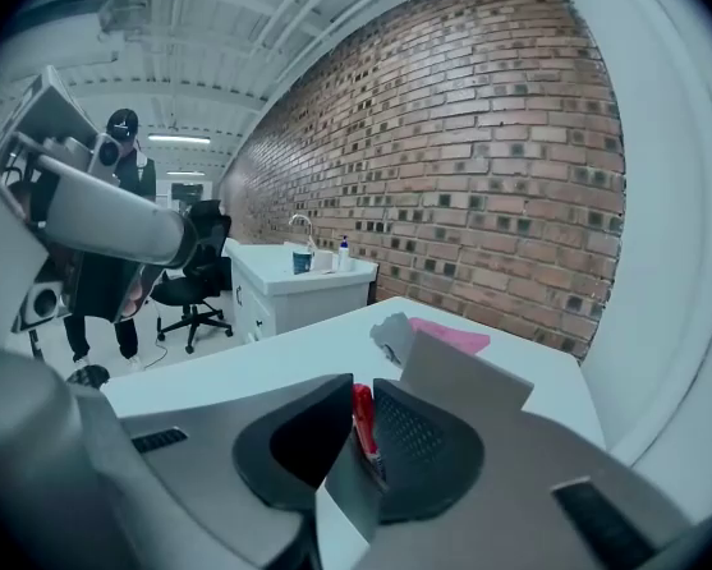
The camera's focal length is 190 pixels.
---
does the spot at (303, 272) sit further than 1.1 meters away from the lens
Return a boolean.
false

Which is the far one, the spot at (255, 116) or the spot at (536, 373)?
spot at (255, 116)

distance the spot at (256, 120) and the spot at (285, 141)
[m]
1.68

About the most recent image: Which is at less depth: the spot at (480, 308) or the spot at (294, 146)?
spot at (480, 308)

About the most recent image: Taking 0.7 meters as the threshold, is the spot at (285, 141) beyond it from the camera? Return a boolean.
true

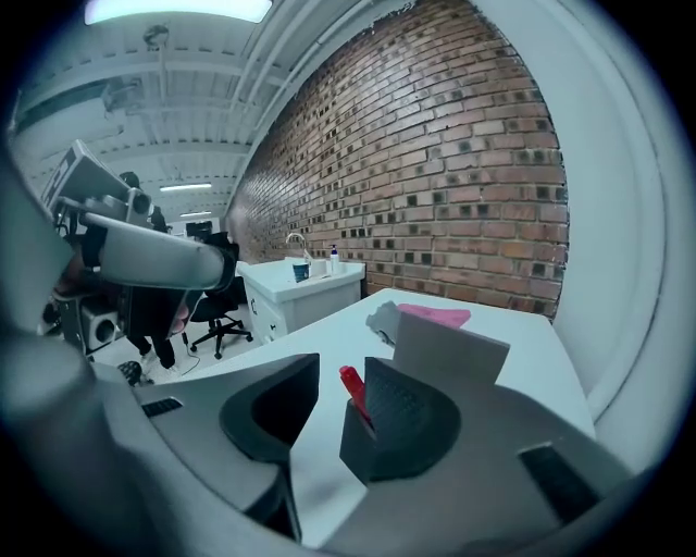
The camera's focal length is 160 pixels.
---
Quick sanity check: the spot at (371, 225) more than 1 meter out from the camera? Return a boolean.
false

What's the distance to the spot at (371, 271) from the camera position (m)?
0.87

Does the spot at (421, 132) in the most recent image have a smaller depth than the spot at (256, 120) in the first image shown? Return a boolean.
true

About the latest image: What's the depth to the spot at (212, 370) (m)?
0.24

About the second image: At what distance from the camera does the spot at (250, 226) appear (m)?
2.57

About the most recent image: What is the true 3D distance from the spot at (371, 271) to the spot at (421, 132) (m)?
0.70

